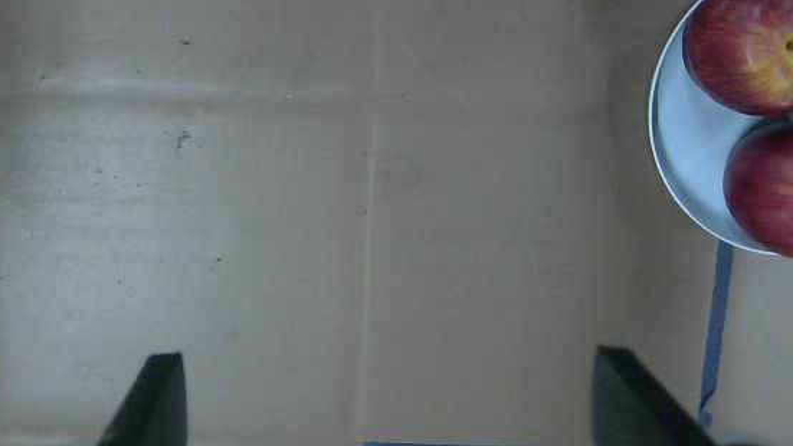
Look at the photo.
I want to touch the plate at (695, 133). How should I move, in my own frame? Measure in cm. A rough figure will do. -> Travel 21 cm right, 3 cm up and 26 cm forward.
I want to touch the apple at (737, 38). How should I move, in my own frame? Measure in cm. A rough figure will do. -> Travel 20 cm right, 8 cm up and 20 cm forward.
